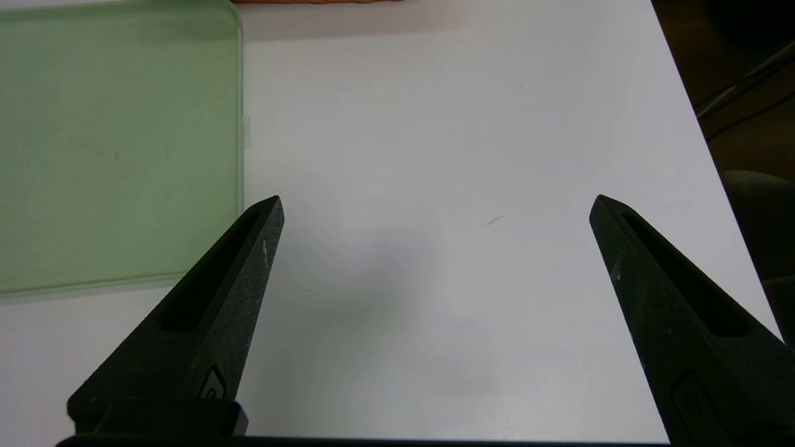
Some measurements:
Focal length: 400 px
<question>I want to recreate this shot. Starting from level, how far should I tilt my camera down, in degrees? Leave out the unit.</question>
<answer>72</answer>
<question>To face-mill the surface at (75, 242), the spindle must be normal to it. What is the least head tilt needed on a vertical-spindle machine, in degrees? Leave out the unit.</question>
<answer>1</answer>
